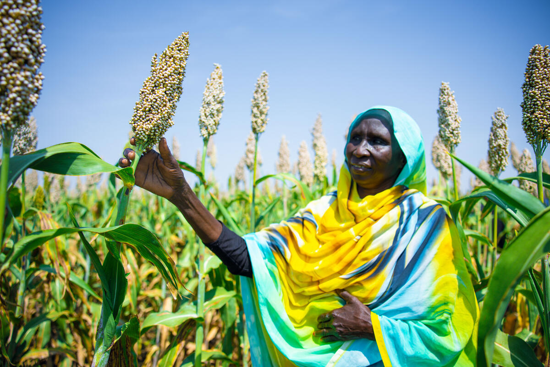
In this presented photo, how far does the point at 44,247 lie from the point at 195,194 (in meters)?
2.26

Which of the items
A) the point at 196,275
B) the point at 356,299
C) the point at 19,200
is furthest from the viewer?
the point at 196,275

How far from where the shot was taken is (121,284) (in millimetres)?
1430

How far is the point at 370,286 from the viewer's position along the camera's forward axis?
6.59 feet

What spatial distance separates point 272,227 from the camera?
2.50 m

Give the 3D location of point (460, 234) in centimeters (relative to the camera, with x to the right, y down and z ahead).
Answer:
(129, 35, 223)

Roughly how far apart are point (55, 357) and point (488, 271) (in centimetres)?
464

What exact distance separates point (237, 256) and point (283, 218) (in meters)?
2.96

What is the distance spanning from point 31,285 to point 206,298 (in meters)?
1.75

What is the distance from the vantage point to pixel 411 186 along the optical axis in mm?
2408

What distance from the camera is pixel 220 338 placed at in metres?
4.45

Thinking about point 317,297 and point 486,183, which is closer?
point 486,183

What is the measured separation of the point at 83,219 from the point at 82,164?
5.30 meters

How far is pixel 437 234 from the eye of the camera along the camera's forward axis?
1.93 m

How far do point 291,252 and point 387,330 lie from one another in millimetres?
808

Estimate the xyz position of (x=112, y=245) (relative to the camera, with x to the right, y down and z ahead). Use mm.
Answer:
(-672, 255, 1329)

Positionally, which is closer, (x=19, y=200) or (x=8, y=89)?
(x=8, y=89)

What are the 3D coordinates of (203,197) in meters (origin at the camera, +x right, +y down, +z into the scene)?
(-0.55, 0.11, 2.49)

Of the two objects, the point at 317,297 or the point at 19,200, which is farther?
the point at 19,200

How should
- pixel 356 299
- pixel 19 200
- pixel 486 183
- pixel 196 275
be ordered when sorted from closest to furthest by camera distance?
pixel 486 183 → pixel 356 299 → pixel 19 200 → pixel 196 275

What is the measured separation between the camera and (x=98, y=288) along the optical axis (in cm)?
454

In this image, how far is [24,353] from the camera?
274cm

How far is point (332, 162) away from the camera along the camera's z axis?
8.98 m
